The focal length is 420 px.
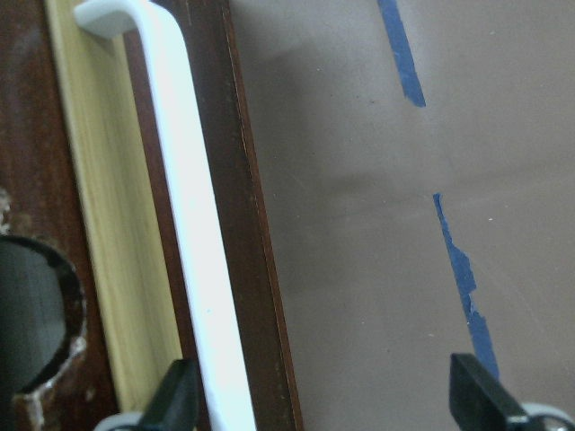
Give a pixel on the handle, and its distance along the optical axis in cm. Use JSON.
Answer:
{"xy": [193, 243], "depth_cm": 11.8}

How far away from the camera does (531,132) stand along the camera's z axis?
22.5 centimetres

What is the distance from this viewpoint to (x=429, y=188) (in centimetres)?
24.8

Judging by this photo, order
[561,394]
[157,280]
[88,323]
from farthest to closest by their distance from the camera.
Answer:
1. [561,394]
2. [157,280]
3. [88,323]

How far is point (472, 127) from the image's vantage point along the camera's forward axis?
0.236 m

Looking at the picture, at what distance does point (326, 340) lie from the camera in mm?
279

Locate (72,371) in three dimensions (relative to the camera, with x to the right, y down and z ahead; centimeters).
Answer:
(-6.1, 4.4, 11.4)

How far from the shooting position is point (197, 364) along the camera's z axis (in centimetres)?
14.8

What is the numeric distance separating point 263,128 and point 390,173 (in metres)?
0.093

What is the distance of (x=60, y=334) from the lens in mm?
196

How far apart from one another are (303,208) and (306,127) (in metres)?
0.054

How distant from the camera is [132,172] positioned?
142mm

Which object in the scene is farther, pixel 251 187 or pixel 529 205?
pixel 251 187

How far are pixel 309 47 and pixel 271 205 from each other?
10.8 cm

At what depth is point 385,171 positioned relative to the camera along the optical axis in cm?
25.7

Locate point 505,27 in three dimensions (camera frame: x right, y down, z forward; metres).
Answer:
(0.116, -0.102, 0.226)

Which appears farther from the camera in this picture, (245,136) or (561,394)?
(245,136)

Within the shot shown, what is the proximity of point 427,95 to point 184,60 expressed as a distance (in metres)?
0.164
